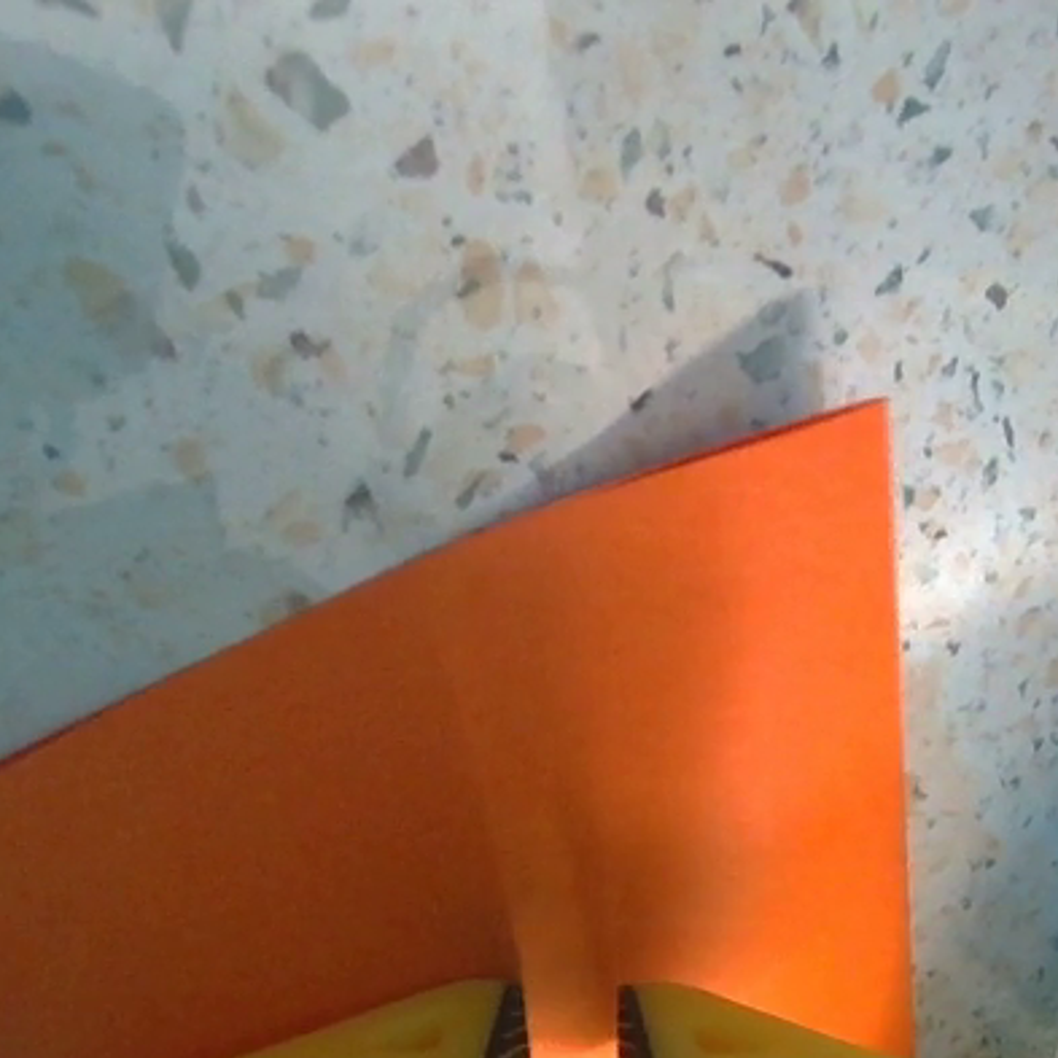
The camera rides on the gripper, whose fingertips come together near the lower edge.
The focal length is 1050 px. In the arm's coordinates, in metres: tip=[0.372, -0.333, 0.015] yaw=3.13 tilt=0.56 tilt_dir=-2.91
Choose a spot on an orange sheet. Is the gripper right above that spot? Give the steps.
Orange sheet: pixel (582, 752)
Going straight down, the gripper lands at: (565, 1025)
Gap right in the picture ≈ 0.002 m
Gap up in the picture ≈ 0.026 m
Picture right, in the arm's axes = (cos(yaw), sin(yaw)) = (cos(3.13), sin(3.13)) = (-1.000, 0.012)
Picture up, in the arm's axes = (-sin(yaw), cos(yaw)) = (-0.012, -1.000)
Move = gap right · picture right + gap up · picture up = 0.002 · (-1.000, 0.012) + 0.026 · (-0.012, -1.000) = (-0.002, -0.026) m
Goal = tip + move = (0.372, -0.333) + (-0.002, -0.026) = (0.370, -0.359) m
Distance to move = √((-0.002)² + (-0.026)²) = 0.026 m
Lined up (within 0.02 m)? 0.026 ≥ 0.02, so no
